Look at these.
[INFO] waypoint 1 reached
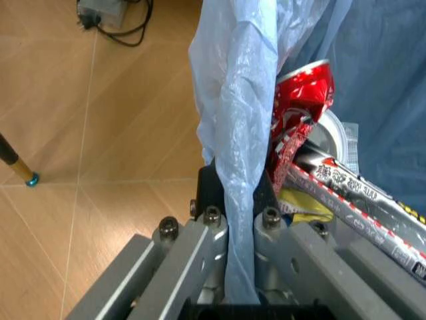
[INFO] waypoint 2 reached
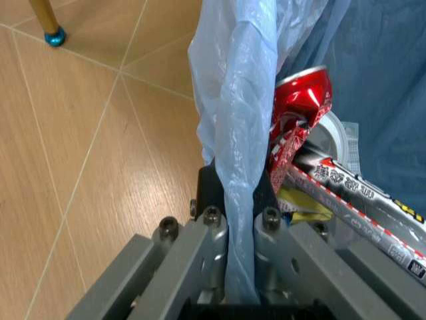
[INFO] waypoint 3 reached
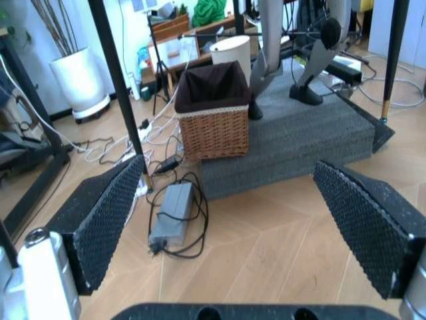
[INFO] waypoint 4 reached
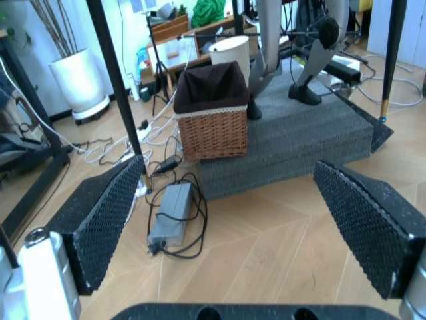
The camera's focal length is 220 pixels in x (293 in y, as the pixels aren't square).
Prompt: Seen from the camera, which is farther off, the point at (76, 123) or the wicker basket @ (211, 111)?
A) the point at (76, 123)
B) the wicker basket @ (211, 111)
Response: A)

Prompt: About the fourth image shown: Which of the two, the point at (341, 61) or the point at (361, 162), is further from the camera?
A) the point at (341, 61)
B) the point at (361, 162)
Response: A)

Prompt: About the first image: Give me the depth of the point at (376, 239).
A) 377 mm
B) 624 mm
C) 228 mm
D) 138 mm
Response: D)

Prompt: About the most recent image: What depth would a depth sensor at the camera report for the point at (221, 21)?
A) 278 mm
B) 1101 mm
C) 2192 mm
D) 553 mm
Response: C)

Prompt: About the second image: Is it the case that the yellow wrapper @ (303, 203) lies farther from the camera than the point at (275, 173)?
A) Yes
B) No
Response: A)

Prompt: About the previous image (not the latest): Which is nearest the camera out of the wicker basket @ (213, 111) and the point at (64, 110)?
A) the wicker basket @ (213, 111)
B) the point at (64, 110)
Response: A)

